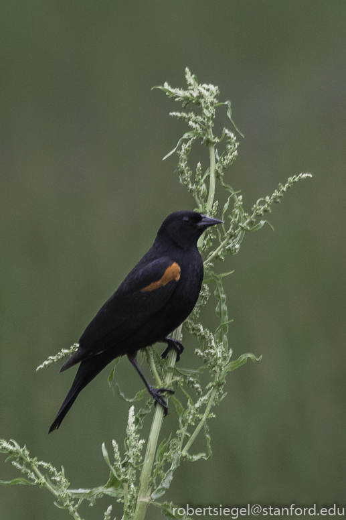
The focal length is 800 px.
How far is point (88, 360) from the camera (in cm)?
64.4
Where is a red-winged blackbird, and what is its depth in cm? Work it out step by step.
Pixel: (144, 305)
Opposite edges: (49, 432), (208, 217)
Size in the image = sqrt((208 - 49)^2 + (432 - 217)^2) = 267 px
Real size: about 21.6 cm
Distance from the camera = focal length * real size / size in the image = 800 * 21.6 / 267 = 64.7 cm
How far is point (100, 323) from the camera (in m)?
0.641
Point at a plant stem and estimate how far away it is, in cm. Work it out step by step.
Pixel: (154, 442)
Opposite edges: (138, 518), (178, 327)
Size in the image = sqrt((178 - 138)^2 + (518 - 327)^2) = 195 px
Real size: about 13.3 cm
Distance from the camera = focal length * real size / size in the image = 800 * 13.3 / 195 = 54.6 cm
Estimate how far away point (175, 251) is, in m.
0.655
